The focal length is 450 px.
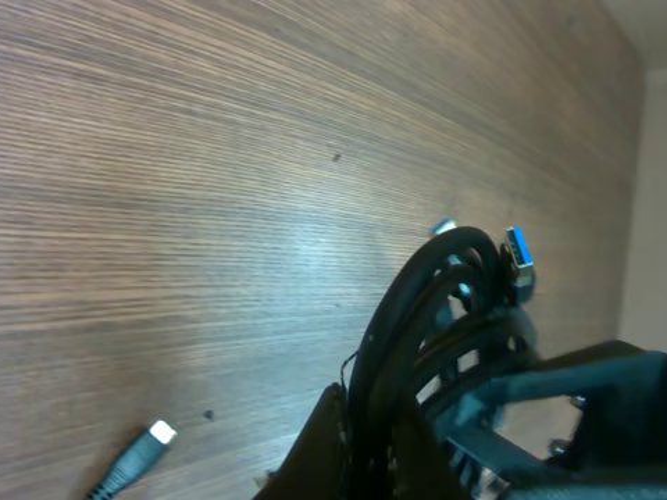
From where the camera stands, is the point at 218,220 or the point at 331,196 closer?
the point at 218,220

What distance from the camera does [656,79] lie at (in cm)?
72.6

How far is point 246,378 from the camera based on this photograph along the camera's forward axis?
0.260 metres

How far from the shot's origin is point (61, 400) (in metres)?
0.201

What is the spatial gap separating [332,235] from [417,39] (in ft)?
0.537

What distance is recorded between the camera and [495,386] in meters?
0.133

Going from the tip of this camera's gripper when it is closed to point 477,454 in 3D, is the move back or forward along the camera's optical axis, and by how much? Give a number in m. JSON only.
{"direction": "forward", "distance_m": 0.036}

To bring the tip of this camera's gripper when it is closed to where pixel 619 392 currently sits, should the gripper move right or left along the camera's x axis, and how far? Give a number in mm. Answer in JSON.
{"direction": "right", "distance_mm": 86}

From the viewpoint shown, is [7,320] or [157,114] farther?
[157,114]

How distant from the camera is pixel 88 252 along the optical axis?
7.97 inches

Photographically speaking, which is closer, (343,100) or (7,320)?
(7,320)

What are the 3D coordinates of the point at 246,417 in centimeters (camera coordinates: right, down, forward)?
(-4.9, 9.6, 26.3)

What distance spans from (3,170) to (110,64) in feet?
0.200

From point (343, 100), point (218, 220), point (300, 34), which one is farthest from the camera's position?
point (343, 100)

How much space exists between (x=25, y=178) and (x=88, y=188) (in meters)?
0.022

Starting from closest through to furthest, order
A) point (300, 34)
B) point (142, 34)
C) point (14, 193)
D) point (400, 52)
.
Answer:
point (14, 193) < point (142, 34) < point (300, 34) < point (400, 52)

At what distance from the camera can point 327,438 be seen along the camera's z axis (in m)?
0.071

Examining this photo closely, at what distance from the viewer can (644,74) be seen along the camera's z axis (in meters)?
0.713

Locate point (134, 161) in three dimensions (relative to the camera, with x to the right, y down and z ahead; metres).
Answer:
(-0.089, -0.040, 0.211)

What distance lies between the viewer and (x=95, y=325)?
0.207m

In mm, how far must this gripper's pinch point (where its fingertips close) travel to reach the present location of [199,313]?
162

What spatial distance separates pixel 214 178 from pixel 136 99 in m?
0.050

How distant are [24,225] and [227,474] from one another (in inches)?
6.52

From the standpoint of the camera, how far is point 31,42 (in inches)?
7.18

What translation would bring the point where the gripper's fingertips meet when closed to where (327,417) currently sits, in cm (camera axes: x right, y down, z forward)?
(-0.8, -0.5, -1.7)

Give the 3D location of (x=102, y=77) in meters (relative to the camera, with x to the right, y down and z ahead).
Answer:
(-0.098, -0.074, 0.199)

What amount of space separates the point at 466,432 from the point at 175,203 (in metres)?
0.167
